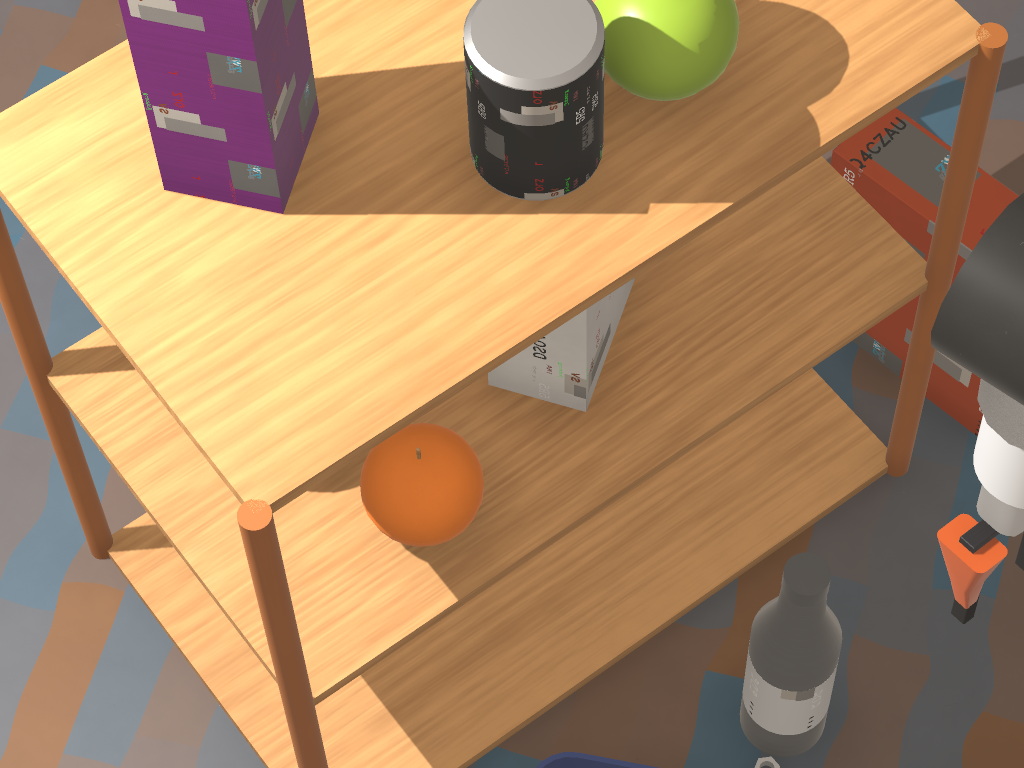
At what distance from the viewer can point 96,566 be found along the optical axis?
6.315 ft

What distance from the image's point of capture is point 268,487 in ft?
4.483

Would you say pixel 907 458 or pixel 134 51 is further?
pixel 907 458

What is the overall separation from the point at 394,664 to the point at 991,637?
42.6 cm

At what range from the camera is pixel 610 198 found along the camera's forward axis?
1.451m

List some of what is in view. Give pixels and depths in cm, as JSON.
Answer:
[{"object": "bottle", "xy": [792, 662], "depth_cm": 171.1}]

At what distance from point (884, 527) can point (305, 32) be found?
0.703 metres

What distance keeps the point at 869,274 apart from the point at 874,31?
255 mm

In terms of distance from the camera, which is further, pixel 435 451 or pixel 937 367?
pixel 937 367

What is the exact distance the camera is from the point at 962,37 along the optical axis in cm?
150.1

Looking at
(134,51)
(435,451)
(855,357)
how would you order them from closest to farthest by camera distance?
1. (134,51)
2. (435,451)
3. (855,357)

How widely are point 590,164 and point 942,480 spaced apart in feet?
1.980

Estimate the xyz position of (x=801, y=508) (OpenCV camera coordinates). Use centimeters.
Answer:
(21.1, 9.1, 192.4)

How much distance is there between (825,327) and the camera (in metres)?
1.704

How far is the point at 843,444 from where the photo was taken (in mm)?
1950

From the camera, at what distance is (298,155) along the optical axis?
145.7 cm

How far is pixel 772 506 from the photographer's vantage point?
1.925 meters

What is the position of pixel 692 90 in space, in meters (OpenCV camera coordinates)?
(0.099, -0.162, 1.452)
